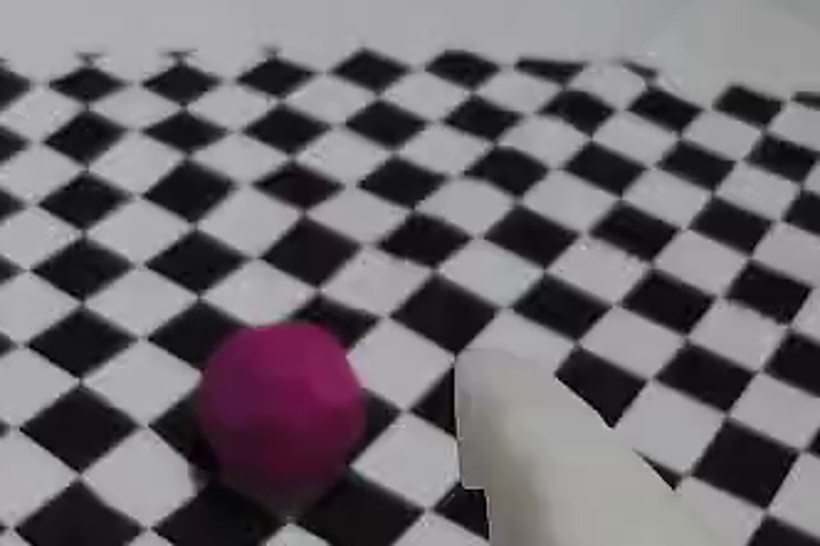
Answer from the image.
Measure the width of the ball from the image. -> 34 mm
